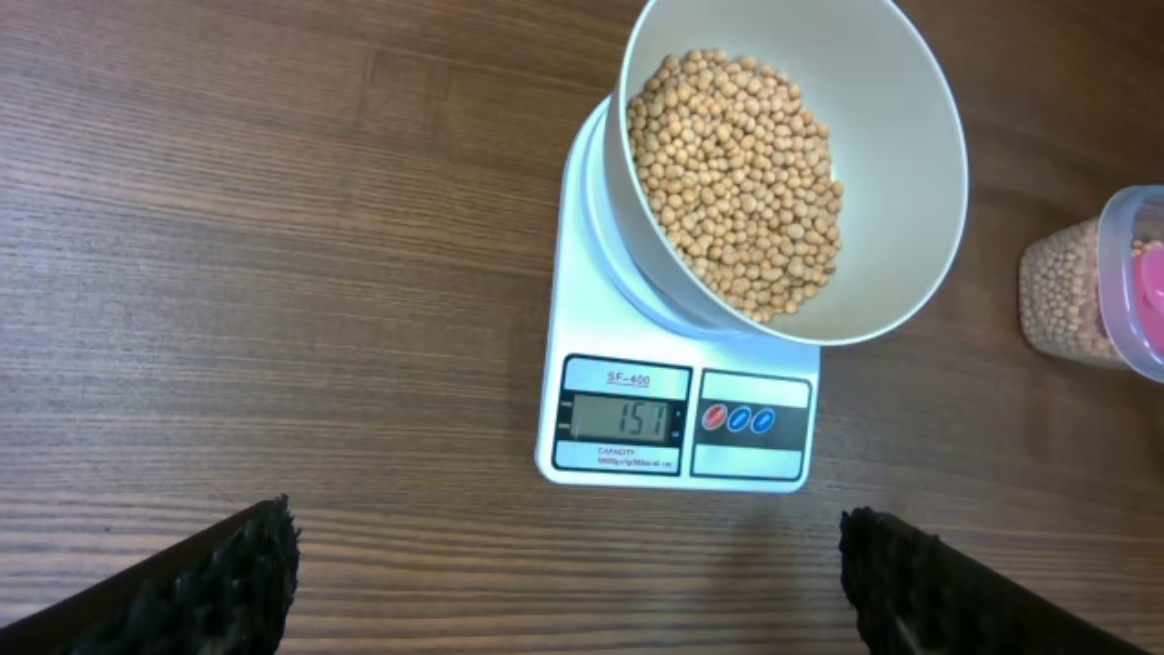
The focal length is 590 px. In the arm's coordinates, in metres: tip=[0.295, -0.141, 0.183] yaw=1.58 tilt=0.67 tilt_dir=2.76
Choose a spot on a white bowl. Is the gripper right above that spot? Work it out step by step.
White bowl: pixel (846, 44)
Going straight down, the gripper lands at: (462, 459)
Error right in the image: about 0.162 m
Error up in the image: about 0.196 m
Image right, in the arm's axes = (cos(yaw), sin(yaw)) = (cos(1.58), sin(1.58)) = (-0.009, 1.000)
Image up, in the arm's axes = (-sin(yaw), cos(yaw)) = (-1.000, -0.009)
Move = error right * image right + error up * image up = 0.162 * (-0.009, 1.000) + 0.196 * (-1.000, -0.009) = (-0.197, 0.160) m
New position = tip + move = (0.295, -0.141) + (-0.197, 0.160) = (0.098, 0.019) m
Length of the move = sqrt((-0.197)^2 + 0.160^2) = 0.254 m
Lined up (within 0.02 m)? 0.254 >= 0.02, so no
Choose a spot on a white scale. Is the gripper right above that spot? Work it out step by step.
White scale: pixel (677, 397)
Going straight down, the gripper lands at: (462, 459)
Error right in the image: about 0.103 m
Error up in the image: about 0.031 m
Image right, in the arm's axes = (cos(yaw), sin(yaw)) = (cos(1.58), sin(1.58)) = (-0.009, 1.000)
Image up, in the arm's axes = (-sin(yaw), cos(yaw)) = (-1.000, -0.009)
Move = error right * image right + error up * image up = 0.103 * (-0.009, 1.000) + 0.031 * (-1.000, -0.009) = (-0.032, 0.103) m
New position = tip + move = (0.295, -0.141) + (-0.032, 0.103) = (0.263, -0.038) m
Length of the move = sqrt((-0.032)^2 + 0.103^2) = 0.108 m
Lined up (within 0.02 m)? 0.108 >= 0.02, so no
